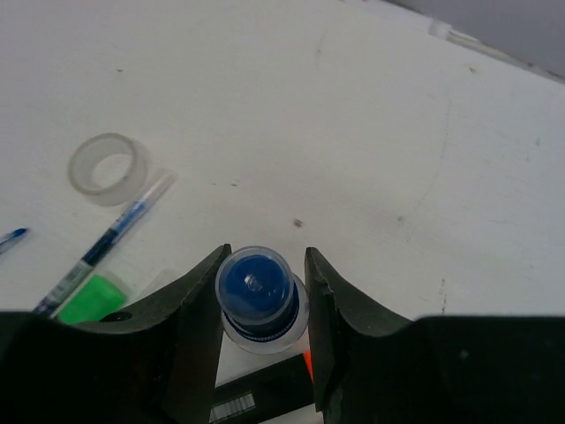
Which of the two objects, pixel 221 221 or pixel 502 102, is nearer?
pixel 221 221

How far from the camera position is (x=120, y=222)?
239 mm

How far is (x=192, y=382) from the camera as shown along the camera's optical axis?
0.083 m

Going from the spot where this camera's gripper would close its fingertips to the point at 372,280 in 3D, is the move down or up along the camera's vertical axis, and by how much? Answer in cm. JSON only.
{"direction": "down", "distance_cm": 2.6}

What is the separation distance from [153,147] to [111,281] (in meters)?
0.106

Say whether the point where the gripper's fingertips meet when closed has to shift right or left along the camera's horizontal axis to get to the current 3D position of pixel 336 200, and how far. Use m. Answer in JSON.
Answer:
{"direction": "right", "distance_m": 0.046}

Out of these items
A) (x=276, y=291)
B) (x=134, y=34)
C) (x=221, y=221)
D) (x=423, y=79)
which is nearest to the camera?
(x=276, y=291)

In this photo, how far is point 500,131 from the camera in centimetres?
27.3

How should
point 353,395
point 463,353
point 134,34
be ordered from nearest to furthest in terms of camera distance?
1. point 463,353
2. point 353,395
3. point 134,34

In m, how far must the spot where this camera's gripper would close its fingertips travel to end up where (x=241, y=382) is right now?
0.095

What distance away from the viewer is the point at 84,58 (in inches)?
12.00

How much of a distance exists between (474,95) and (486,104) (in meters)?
0.012

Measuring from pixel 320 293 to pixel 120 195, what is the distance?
20.5 cm

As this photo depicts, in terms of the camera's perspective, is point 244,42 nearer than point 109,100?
No

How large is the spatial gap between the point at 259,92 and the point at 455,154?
0.542ft

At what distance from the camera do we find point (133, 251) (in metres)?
0.240

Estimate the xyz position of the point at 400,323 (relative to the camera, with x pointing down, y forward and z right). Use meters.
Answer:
(0.022, 0.071, 0.024)

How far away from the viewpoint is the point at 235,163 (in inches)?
10.40

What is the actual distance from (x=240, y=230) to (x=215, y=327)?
0.137 m

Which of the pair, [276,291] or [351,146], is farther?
[351,146]

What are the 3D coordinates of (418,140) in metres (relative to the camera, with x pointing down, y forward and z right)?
(-0.061, 0.270, 0.107)

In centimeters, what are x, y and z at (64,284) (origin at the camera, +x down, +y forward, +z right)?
(4.4, 22.4, -14.3)

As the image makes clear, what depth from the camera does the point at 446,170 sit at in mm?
260

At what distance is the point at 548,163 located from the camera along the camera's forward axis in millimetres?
262

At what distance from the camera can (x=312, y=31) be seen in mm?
314

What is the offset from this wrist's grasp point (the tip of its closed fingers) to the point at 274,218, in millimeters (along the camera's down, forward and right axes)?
(-16, 98, 0)

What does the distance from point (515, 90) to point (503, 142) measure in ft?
0.183
